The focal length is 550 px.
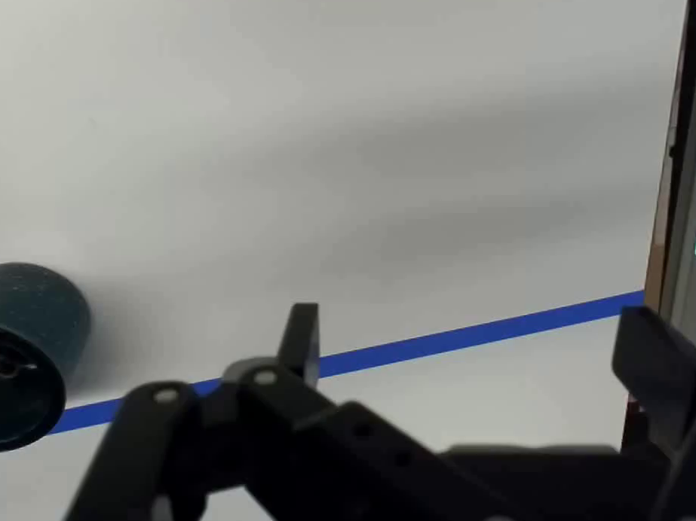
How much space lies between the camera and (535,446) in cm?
62.7

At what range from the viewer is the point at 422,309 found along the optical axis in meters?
0.51

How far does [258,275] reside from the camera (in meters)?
0.46

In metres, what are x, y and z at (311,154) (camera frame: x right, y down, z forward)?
(-0.028, -0.081, 0.424)

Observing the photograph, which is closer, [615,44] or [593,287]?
[615,44]

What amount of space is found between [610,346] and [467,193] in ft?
0.84

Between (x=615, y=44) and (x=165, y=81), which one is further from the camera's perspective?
(x=615, y=44)

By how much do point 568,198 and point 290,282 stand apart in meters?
0.25

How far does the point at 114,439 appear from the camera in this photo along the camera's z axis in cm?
9.7

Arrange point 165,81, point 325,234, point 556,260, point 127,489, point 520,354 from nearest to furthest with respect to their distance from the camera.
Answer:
1. point 127,489
2. point 165,81
3. point 325,234
4. point 556,260
5. point 520,354

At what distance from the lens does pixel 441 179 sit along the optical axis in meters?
0.45

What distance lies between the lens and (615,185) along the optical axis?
483mm

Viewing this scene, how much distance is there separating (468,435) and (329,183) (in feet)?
1.09

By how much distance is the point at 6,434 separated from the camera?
1.255ft

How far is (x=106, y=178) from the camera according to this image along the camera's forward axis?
1.334 ft

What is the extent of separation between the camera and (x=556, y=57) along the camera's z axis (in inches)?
16.63

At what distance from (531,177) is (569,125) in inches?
1.98

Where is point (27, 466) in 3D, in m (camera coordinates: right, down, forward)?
(-0.293, 0.189, 0.512)

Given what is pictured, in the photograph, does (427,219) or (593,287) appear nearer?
(427,219)

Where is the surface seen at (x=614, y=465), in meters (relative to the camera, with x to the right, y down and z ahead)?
(0.045, 0.035, 0.092)

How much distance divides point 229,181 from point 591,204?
314 millimetres

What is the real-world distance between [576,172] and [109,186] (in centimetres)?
37.6

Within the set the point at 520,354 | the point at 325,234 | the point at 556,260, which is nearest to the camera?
the point at 325,234
